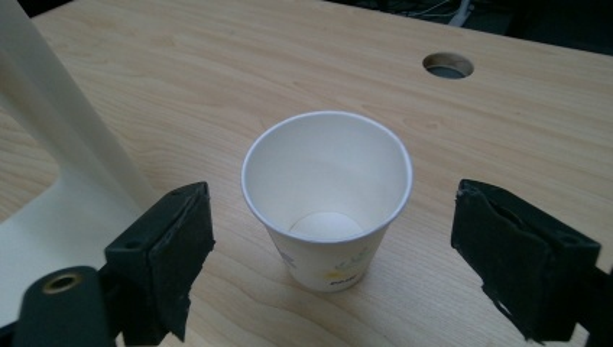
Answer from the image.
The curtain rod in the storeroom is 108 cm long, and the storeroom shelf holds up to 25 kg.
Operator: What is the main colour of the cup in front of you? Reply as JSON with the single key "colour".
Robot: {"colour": "white"}
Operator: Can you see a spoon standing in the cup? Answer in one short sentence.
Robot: No, there is no spoon in the cup.
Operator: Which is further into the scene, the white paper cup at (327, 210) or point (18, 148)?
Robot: point (18, 148)
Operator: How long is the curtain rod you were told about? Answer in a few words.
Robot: 108 cm long
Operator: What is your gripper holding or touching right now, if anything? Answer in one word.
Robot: Nothing
